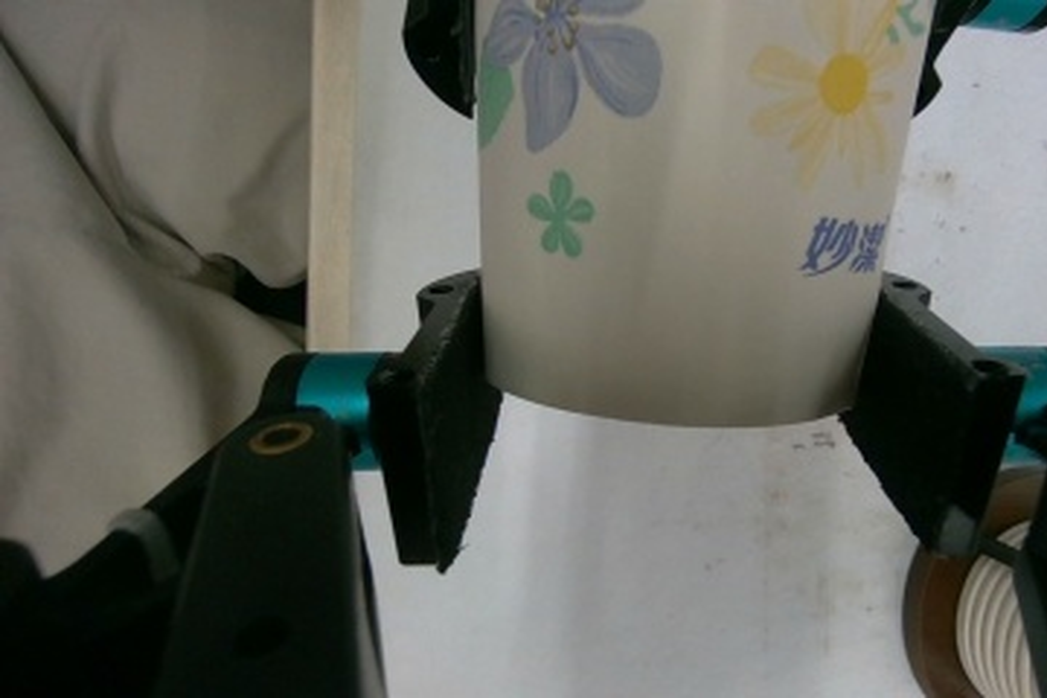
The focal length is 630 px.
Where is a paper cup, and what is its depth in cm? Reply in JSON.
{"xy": [696, 120], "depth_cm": 6.1}
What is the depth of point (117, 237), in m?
0.29
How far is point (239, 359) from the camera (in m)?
0.31
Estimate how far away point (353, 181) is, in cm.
20.5
